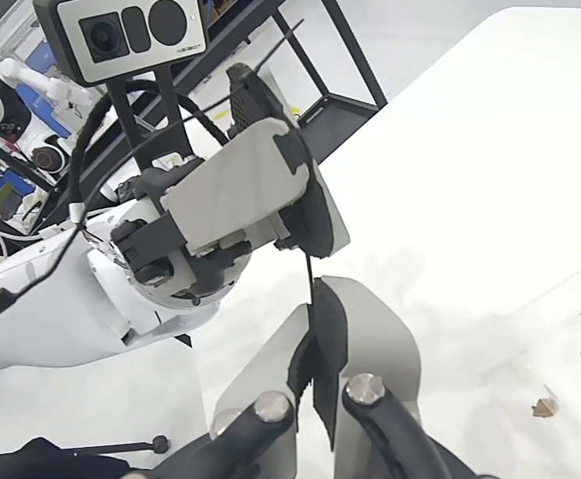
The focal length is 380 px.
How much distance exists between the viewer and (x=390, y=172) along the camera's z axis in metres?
0.422

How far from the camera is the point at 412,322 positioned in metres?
0.288

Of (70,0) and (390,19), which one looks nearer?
(70,0)

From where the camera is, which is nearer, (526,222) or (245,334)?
(526,222)

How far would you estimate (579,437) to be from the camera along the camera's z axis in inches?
6.98

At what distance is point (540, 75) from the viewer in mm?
379

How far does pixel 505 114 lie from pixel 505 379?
0.905 ft

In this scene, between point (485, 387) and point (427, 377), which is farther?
point (427, 377)

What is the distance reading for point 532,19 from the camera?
0.452 meters

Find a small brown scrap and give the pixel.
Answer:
[546,409]

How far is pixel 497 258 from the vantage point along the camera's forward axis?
0.910 ft

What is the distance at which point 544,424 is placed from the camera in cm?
19.1

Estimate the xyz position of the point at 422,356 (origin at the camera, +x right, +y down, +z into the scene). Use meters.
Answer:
(0.096, 0.089, 0.265)

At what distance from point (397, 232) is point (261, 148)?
28.7 cm

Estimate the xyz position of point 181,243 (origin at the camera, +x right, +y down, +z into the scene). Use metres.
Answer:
(-0.036, 0.003, 0.127)

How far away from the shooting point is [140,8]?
0.567 ft

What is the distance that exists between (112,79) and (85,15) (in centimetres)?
2.6

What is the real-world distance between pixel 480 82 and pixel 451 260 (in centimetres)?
25.3
